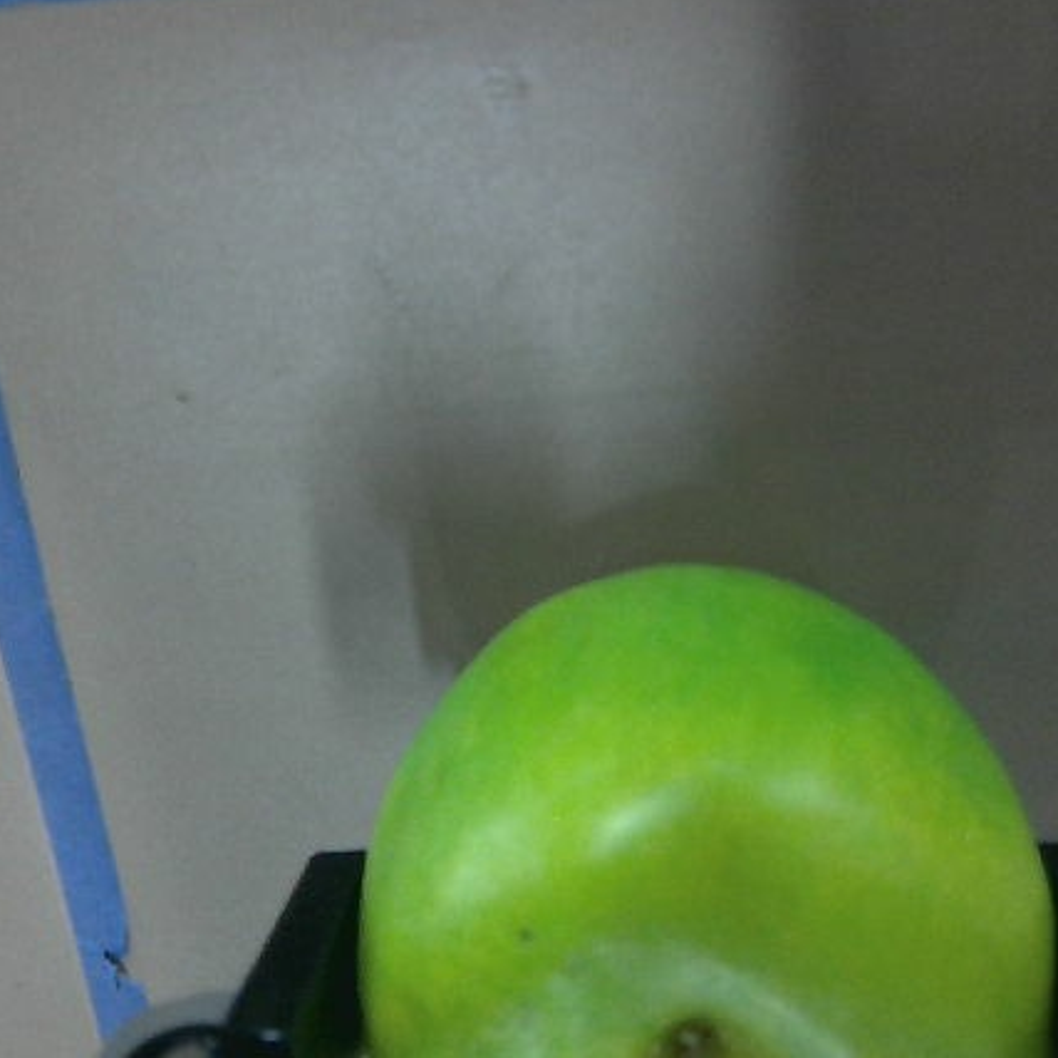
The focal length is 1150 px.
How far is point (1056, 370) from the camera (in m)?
0.155
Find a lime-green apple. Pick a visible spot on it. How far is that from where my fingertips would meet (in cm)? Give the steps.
Where the fingertips would meet: pixel (687, 880), depth ≈ 16.0 cm
Lime-green apple: pixel (695, 823), depth ≈ 11.3 cm
Ahead = object depth − fingertip depth = 11.3 − 16.0 = -4.7 cm
Right of the fingertips ≈ -0.3 cm
Down from the fingertips ≈ -2.2 cm
Straight-line distance = √(ahead² + right² + down²) = √((-4.7)² + (-0.3)² + (-2.2)²) = 5.2 cm
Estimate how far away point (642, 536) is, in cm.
16.4
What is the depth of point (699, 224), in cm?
15.0
